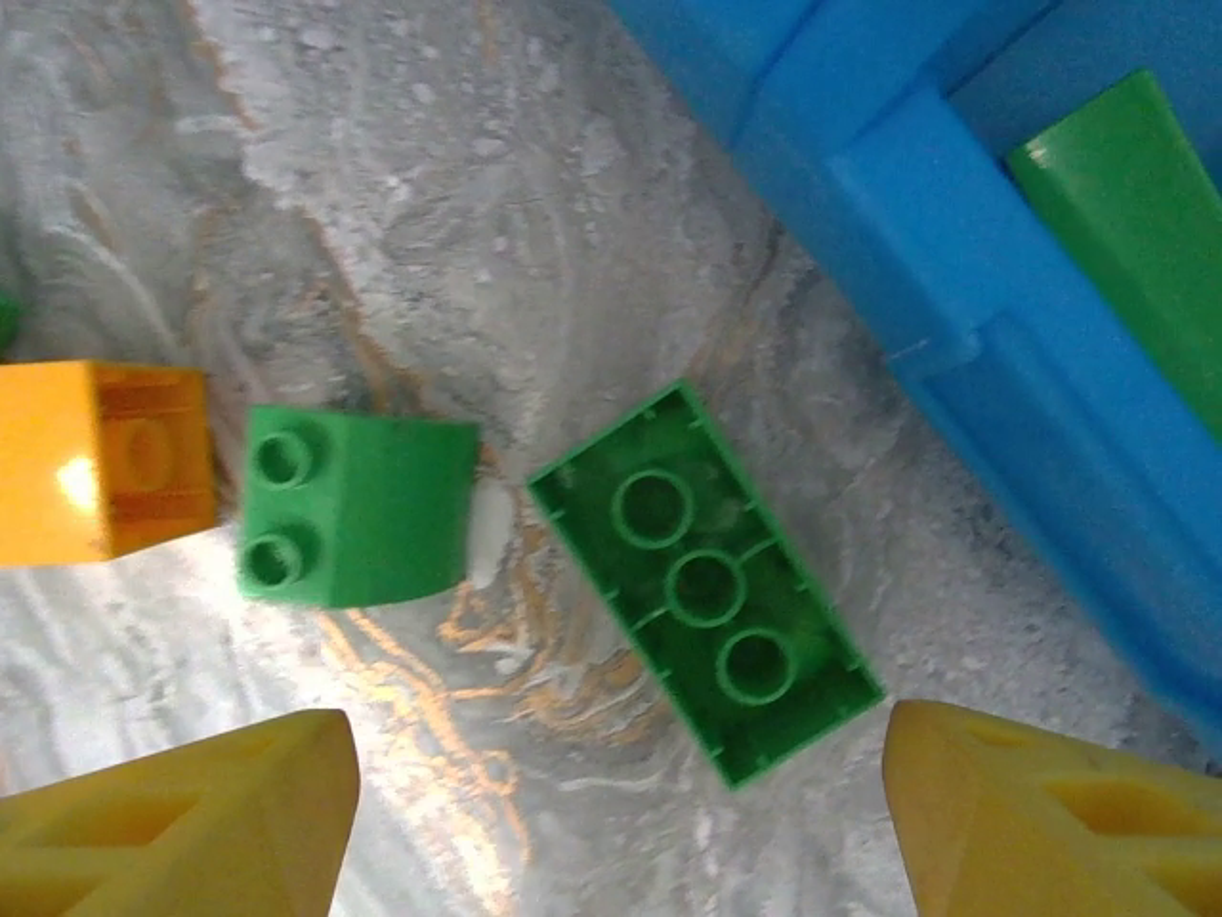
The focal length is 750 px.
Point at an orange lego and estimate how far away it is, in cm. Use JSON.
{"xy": [104, 440], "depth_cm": 12.0}
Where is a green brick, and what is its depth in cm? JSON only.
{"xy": [655, 507], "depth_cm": 12.8}
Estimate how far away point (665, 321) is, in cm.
14.2
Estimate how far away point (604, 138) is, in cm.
14.0
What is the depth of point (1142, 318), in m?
0.109
